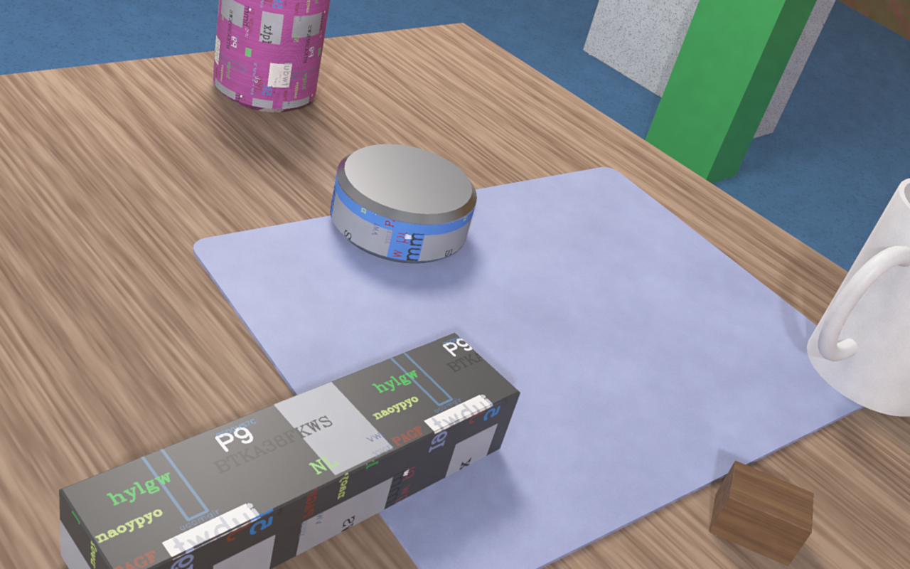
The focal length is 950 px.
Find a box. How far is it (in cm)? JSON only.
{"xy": [292, 468], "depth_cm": 36.0}
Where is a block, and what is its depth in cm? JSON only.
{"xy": [762, 513], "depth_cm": 42.2}
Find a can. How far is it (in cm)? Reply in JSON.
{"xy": [402, 203], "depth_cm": 53.6}
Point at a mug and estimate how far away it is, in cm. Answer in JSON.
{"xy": [874, 321], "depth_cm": 52.0}
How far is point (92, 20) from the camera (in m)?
2.09
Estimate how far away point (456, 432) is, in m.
0.41
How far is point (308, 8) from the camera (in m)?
0.62
